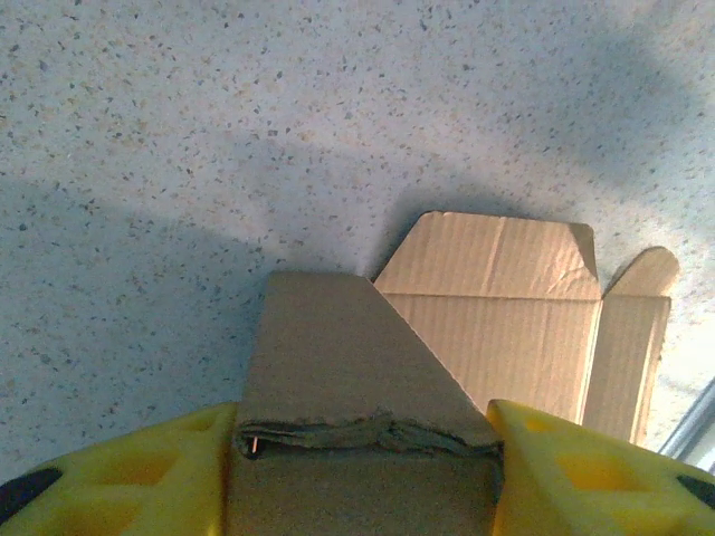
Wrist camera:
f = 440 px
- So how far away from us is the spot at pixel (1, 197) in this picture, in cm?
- 19.2 centimeters
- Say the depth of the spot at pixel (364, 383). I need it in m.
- 0.096 meters
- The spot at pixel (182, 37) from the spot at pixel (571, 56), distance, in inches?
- 8.4 inches
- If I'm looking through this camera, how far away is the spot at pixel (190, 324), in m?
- 0.220 meters
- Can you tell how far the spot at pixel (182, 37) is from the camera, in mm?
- 200 millimeters
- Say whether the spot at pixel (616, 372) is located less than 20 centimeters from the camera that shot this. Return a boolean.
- False
